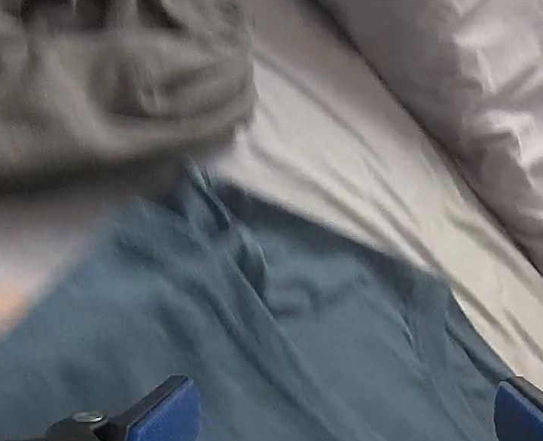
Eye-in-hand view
The distance between the lens and the spot at pixel (211, 226) is twenty-four centimetres.
Of the spot at pixel (400, 373) and the spot at pixel (338, 153), the one in front from the camera's view is the spot at pixel (400, 373).
In camera coordinates, the spot at pixel (114, 168) has a depth of twenty-six centimetres.
A string stretched from the spot at pixel (512, 32) to the spot at pixel (205, 438) would measure sixty-three centimetres.
In this image, the depth of the spot at pixel (205, 438) is roughly eighteen centimetres.
